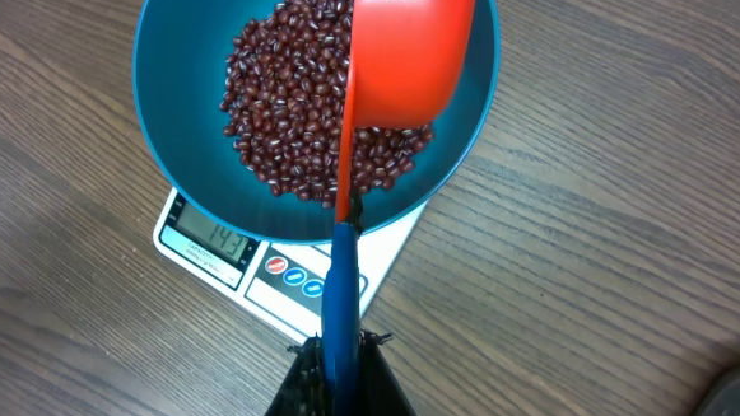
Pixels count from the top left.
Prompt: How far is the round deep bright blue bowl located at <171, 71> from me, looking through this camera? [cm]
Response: 20.7 centimeters from the camera.

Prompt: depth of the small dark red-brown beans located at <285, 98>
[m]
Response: Its depth is about 0.225 meters.

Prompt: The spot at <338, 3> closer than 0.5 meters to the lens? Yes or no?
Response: Yes.

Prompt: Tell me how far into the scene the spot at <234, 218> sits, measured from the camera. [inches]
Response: About 7.4 inches.

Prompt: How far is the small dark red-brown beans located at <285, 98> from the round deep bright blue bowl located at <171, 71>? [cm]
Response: About 5.9 centimeters.

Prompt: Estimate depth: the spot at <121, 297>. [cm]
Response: It's 29.6 centimeters away.

